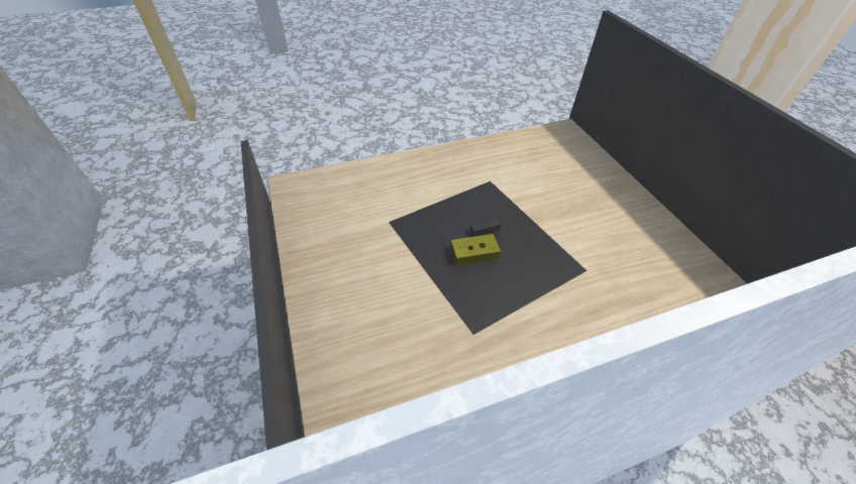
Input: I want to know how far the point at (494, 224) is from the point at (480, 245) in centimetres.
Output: 8.6 centimeters
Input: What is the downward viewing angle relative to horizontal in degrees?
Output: 48 degrees
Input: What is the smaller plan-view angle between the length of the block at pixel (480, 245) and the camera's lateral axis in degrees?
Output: 12 degrees
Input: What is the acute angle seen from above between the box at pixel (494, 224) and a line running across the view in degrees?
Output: 22 degrees
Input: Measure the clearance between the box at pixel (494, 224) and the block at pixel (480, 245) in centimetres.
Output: 2.3 centimeters
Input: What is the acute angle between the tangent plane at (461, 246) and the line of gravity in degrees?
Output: 90 degrees
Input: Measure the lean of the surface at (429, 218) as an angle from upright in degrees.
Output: 90 degrees
